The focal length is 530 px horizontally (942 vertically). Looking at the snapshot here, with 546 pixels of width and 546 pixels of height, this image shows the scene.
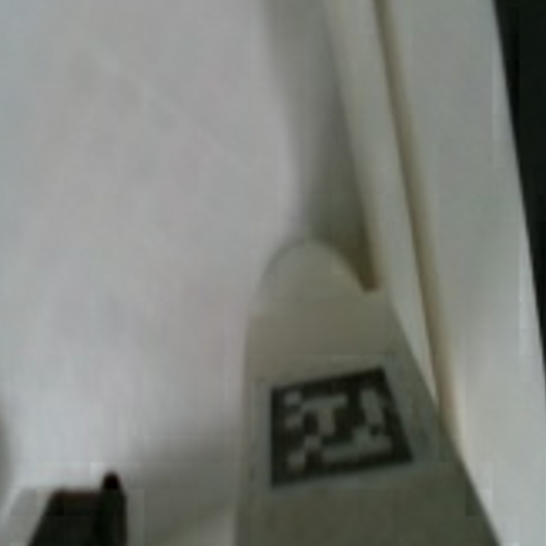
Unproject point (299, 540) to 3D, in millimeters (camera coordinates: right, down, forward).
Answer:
(4, 20, 72)

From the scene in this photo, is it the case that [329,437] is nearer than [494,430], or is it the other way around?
[329,437]

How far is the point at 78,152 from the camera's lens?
0.130 metres

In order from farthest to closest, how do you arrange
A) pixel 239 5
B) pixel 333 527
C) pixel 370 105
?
pixel 239 5, pixel 370 105, pixel 333 527

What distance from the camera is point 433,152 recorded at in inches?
4.23

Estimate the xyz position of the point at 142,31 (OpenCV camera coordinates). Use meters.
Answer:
(-0.031, -0.032, 0.126)

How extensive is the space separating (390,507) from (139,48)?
87mm

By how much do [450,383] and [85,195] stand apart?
0.090 meters

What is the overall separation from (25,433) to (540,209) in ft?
0.458

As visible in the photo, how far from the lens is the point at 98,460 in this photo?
5.65 inches

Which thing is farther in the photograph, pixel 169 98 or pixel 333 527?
pixel 169 98

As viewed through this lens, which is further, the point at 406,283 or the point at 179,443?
the point at 179,443

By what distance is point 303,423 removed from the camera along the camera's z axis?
0.088 meters

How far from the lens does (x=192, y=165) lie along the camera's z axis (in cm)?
13.2

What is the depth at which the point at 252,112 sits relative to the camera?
0.130 meters

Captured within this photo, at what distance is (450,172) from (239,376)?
0.062 m

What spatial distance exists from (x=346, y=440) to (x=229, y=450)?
0.216ft

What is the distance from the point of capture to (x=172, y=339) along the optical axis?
0.139m

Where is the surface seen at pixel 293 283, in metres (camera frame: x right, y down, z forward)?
(0.005, 0.001, 0.129)

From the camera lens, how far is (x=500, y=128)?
0.107 meters

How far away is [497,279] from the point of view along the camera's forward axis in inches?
4.42

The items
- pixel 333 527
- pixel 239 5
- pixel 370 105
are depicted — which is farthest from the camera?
pixel 239 5
